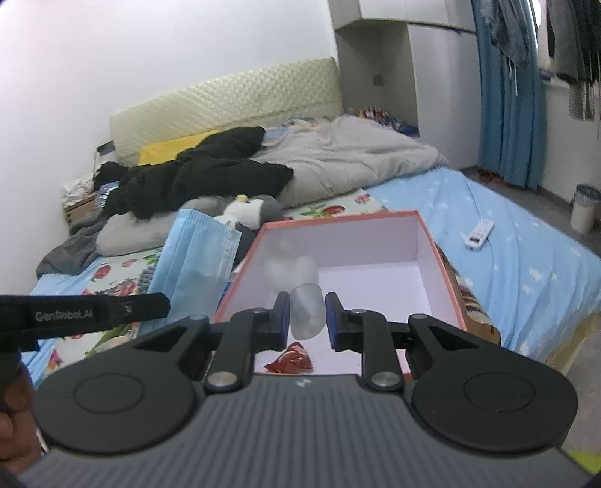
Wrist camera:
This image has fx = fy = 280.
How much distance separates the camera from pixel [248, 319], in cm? The camera is 9.9 centimeters from pixel [248, 319].
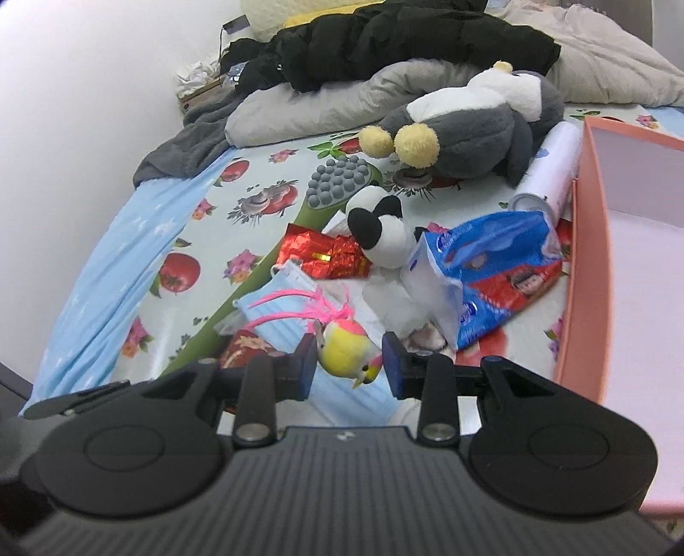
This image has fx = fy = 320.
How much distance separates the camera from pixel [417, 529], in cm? The camera is 3.6 centimeters from pixel [417, 529].
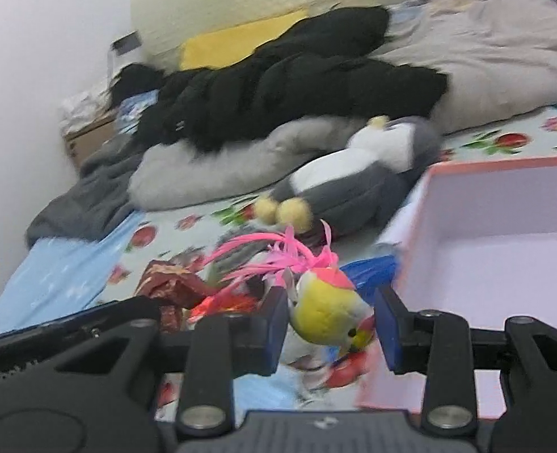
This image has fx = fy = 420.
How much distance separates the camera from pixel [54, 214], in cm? The camera is 105.0 centimeters from pixel [54, 214].
